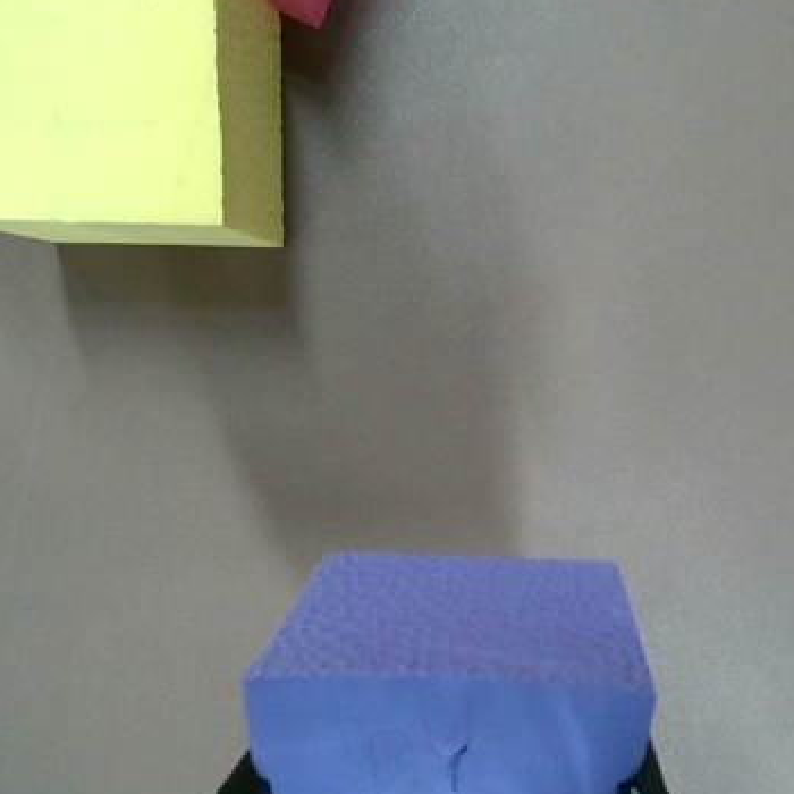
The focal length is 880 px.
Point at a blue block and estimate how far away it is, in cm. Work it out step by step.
Pixel: (450, 708)
Endpoints: (262, 772), (631, 772)
Size in the image = 631 − 262 = 369 px
Physical size ≈ 5.4 cm
Depth = focal length × physical size / size in the image = 880 × 5.4 / 369 = 12.9 cm
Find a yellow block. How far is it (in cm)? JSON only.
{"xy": [91, 51], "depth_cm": 17.4}
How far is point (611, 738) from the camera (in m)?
0.128
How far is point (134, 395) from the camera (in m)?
0.245
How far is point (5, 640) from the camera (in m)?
0.254
